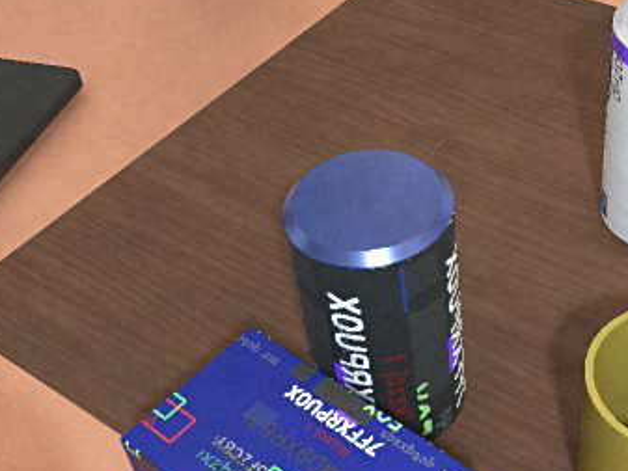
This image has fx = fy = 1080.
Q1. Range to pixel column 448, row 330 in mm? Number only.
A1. 431

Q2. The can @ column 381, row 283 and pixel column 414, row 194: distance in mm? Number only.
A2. 38

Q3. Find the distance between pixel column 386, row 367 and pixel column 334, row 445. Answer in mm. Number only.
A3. 51

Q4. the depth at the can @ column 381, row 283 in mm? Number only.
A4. 394

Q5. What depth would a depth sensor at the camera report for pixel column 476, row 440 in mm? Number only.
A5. 468

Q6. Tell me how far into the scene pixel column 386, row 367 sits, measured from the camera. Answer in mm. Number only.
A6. 427

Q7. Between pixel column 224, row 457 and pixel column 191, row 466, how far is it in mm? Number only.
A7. 12

